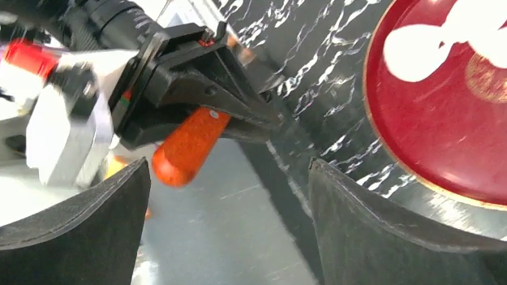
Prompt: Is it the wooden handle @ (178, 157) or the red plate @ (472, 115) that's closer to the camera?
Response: wooden handle

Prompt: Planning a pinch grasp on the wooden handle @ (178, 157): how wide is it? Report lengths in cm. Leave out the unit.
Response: 2.5

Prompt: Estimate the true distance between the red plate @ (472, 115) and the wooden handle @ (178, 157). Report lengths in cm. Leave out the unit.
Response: 37.3

